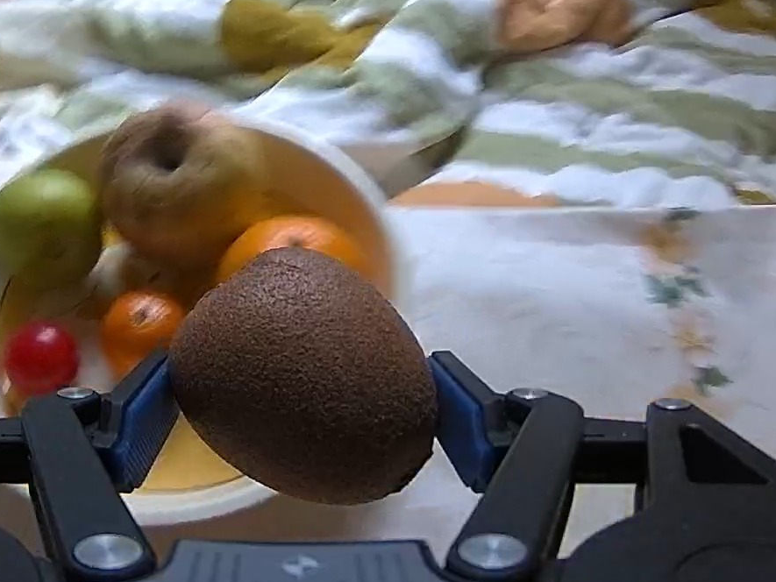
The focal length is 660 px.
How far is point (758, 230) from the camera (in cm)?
29.0
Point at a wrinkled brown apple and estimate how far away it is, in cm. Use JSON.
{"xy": [183, 177], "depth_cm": 25.2}
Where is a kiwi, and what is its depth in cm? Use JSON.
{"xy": [300, 374], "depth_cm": 11.0}
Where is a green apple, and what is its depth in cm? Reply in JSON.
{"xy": [47, 224], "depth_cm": 25.6}
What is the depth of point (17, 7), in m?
0.71
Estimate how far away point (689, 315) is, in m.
0.27
